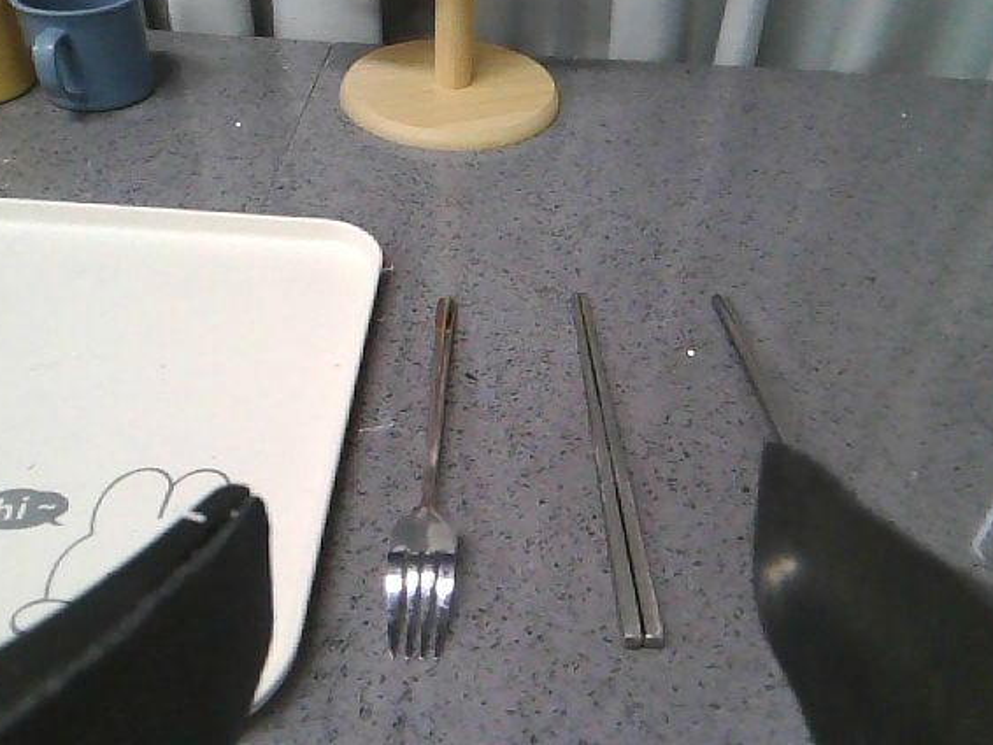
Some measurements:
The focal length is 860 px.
(1) Picture a shutter sliding down over the image from the top. Which gets covered first: the fork at (x=423, y=539) or the thin metal handle at (x=446, y=307)?
1: the fork
2: the thin metal handle
Solution: 2: the thin metal handle
(2) Suppose the tray at (x=146, y=358) gets flicked horizontally so it crosses the whole picture before leaving. Does it go left or right?
1: left
2: right
Solution: 2: right
(3) After turning the picture upside down, would the thin metal handle at (x=446, y=307) end up nearer the top edge than the fork at (x=423, y=539)?
1: no
2: yes
Solution: 1: no
